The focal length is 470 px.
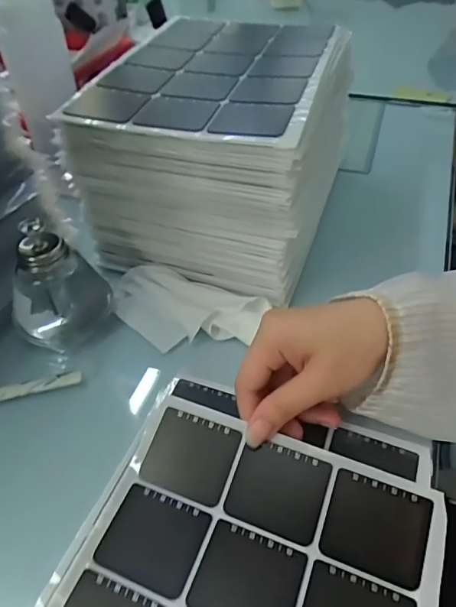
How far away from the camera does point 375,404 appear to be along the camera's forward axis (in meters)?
0.296

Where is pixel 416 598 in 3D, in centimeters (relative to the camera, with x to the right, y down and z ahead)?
(10.0, 15.6, 24.7)

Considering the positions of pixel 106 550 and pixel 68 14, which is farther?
pixel 68 14

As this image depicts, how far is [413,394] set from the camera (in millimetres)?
285

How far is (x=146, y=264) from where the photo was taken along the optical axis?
440mm

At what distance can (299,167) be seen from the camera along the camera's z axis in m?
0.319

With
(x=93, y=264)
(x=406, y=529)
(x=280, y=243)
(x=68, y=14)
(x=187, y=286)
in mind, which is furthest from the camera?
(x=68, y=14)

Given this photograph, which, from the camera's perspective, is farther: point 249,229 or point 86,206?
point 86,206

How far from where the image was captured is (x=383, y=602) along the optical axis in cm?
24.7

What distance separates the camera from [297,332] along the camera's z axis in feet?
0.916

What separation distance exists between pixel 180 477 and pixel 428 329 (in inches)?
7.05

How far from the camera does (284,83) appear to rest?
1.299 feet

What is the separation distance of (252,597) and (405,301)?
18.9 cm

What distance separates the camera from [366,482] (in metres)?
0.278

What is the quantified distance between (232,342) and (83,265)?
143 millimetres

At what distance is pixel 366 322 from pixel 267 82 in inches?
9.55

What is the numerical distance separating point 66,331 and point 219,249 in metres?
0.147

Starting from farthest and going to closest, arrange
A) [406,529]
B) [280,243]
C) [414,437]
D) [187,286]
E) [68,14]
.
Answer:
[68,14]
[187,286]
[280,243]
[414,437]
[406,529]

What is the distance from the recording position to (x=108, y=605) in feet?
0.820

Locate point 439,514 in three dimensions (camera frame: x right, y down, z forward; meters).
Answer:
(0.121, 0.120, 0.266)

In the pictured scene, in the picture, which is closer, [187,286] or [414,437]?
[414,437]

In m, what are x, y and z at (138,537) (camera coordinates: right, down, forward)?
(-0.053, 0.138, 0.274)

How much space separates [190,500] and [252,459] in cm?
4.6
